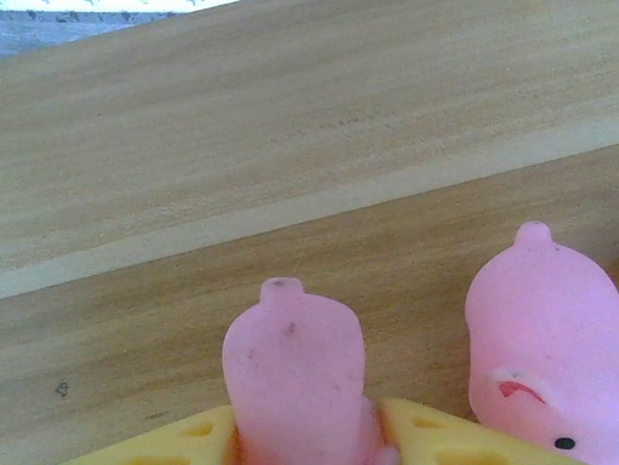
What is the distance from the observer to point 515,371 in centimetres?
7.8

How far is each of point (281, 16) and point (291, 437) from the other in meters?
0.166

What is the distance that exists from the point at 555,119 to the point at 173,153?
0.392ft

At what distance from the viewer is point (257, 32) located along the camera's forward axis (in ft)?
0.608

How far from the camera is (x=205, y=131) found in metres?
0.158

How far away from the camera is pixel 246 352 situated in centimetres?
7.9

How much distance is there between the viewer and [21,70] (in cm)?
18.9

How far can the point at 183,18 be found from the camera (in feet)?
0.643

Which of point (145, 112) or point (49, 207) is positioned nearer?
point (49, 207)

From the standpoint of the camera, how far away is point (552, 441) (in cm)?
7.8

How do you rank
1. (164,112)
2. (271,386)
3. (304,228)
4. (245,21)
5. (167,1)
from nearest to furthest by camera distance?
(271,386)
(304,228)
(164,112)
(245,21)
(167,1)

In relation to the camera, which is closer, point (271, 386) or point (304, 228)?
point (271, 386)

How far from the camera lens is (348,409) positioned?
75 millimetres

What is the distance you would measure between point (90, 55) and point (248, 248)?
0.391ft

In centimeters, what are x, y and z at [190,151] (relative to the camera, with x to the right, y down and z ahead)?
(-3.8, -2.6, 15.3)

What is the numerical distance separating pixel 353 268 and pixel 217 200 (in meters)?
0.046

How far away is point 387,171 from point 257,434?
0.289ft

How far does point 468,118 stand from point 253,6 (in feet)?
0.338

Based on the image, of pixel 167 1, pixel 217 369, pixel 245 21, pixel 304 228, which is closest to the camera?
pixel 217 369

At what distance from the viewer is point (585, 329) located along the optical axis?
3.26 inches

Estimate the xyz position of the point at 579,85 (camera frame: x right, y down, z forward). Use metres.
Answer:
(0.086, -0.047, 0.151)

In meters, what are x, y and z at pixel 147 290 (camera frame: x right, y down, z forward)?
(-0.044, 0.016, 0.126)

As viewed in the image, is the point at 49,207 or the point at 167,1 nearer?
the point at 49,207
